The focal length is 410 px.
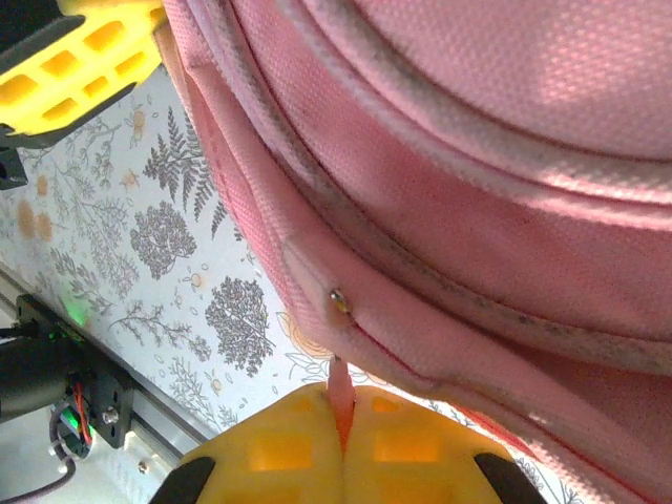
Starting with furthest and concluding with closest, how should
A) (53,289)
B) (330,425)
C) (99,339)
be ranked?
(53,289) > (99,339) > (330,425)

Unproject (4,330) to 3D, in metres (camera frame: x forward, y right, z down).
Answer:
(0.411, -0.340, 0.080)

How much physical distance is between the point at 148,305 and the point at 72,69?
0.241m

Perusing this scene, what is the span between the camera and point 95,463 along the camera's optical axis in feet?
1.284

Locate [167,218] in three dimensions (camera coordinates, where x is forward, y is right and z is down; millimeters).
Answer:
(283, -119, -23)

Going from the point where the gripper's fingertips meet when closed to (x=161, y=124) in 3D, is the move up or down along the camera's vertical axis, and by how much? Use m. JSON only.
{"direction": "up", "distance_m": 0.121}

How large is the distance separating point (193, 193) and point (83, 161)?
14.1 cm

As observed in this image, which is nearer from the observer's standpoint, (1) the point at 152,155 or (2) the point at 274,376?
(2) the point at 274,376

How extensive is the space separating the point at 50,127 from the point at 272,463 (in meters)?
0.109

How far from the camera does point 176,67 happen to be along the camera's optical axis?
4.02 inches

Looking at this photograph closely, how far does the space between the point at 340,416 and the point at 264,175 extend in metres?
0.055

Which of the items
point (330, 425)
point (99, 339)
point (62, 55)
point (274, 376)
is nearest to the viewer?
point (330, 425)

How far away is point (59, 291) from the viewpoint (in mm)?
388

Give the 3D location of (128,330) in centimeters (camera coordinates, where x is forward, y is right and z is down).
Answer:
(33.0, -17.1, 6.4)

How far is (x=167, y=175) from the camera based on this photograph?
27.7cm

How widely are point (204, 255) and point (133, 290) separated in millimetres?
92

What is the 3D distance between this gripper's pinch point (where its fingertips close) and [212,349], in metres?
0.203

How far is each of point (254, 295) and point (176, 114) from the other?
0.128m

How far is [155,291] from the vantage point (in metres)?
0.302

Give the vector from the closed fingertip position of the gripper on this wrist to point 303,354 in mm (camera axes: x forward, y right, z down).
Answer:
(138, -21, 22)

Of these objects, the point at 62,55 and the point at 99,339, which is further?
the point at 99,339

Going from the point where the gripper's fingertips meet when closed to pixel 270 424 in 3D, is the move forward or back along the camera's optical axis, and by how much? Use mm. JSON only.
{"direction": "back", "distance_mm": 20}

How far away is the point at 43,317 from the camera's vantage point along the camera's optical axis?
15.63 inches

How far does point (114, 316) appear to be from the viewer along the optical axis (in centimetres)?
33.9

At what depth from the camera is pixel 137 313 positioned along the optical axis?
32.0 cm

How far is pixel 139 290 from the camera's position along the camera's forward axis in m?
0.314

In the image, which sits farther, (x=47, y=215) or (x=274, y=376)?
(x=47, y=215)
